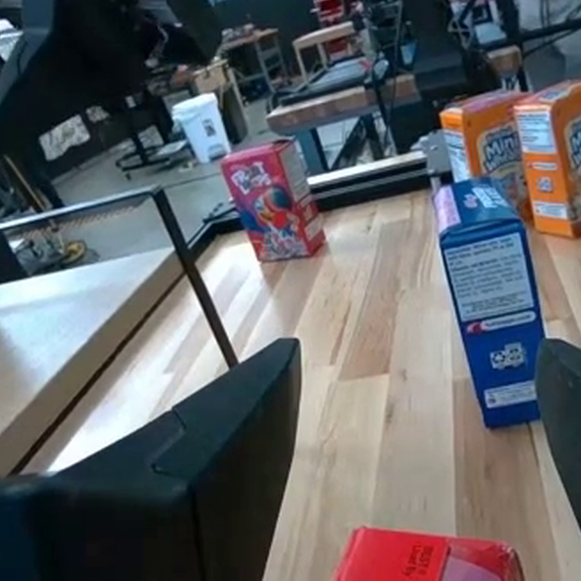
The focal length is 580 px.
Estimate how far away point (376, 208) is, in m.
0.722
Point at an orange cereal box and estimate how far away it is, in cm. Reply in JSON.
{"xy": [565, 123], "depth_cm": 47.0}
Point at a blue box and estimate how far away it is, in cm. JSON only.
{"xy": [486, 255], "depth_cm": 27.9}
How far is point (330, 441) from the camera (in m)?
0.358
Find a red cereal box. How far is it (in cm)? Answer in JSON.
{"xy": [388, 555], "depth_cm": 12.3}
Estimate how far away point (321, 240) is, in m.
0.656
